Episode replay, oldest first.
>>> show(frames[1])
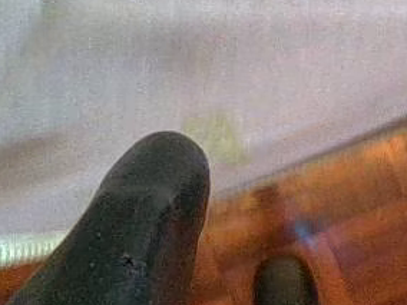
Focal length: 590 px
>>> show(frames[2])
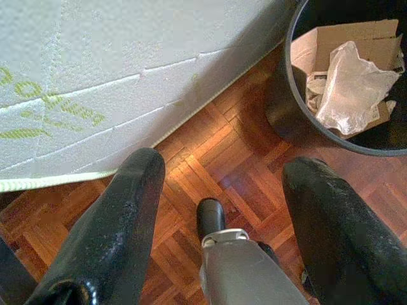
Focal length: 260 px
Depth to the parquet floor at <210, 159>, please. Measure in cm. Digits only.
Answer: 65.3
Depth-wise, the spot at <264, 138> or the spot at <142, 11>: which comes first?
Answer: spot at <142, 11>
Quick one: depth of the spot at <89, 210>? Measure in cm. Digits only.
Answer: 6.6
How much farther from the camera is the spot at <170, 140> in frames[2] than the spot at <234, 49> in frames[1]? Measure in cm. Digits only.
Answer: 50.7
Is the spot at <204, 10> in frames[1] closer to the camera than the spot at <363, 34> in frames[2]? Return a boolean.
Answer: True
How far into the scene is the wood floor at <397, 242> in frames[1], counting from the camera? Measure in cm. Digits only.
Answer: 62.7
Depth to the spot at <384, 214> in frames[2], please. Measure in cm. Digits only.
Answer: 64.8
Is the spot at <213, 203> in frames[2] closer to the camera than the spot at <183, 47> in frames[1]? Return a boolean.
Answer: False
